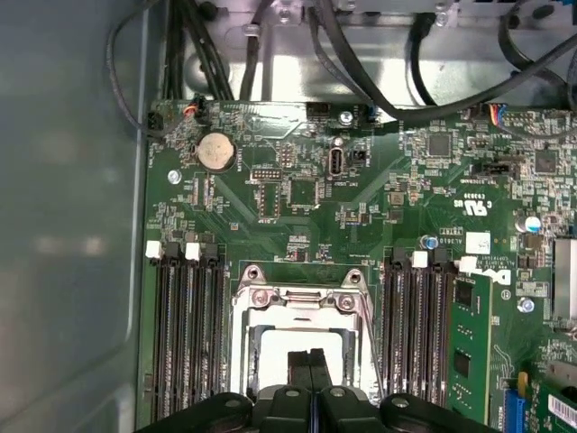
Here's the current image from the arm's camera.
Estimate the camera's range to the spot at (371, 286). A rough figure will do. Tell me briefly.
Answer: 195 millimeters.
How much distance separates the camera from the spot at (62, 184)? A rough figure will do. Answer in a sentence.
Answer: I'd estimate 136 millimeters.
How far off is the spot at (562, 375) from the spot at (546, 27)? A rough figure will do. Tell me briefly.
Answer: Somewhere around 194 millimeters.
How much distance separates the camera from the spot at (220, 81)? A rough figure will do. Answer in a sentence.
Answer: It's 212 millimeters away.
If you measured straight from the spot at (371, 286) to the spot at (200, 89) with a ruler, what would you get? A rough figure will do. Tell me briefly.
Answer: Around 154 millimeters, point to point.
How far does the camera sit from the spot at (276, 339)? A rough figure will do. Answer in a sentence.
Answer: The camera is 188 millimeters from the spot at (276, 339).
